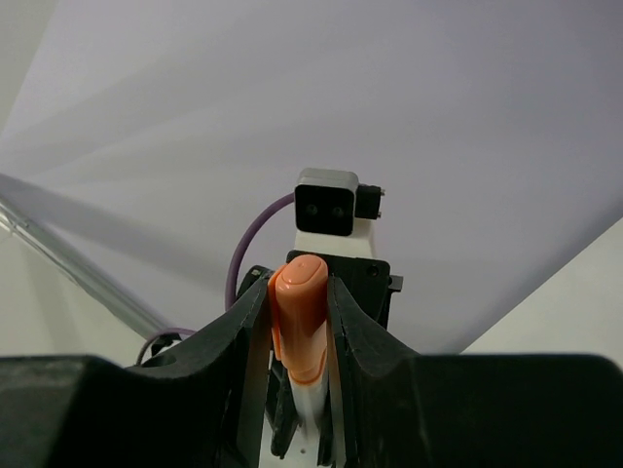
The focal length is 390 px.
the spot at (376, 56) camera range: 56.5 centimeters
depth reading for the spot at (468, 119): 56.8 centimeters
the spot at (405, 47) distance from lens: 55.4 centimeters
